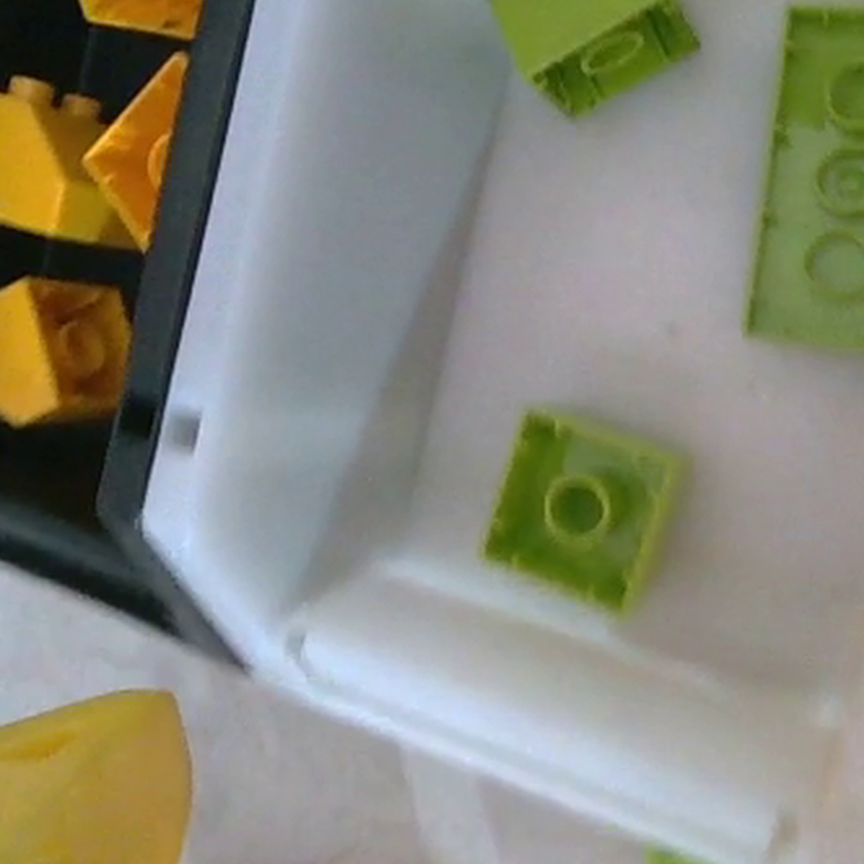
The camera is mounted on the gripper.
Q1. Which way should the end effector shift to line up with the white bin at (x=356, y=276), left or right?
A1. Left for the white bin at (x=356, y=276).

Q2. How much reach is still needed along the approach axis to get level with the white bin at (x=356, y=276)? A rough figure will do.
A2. The white bin at (x=356, y=276): 11 cm.

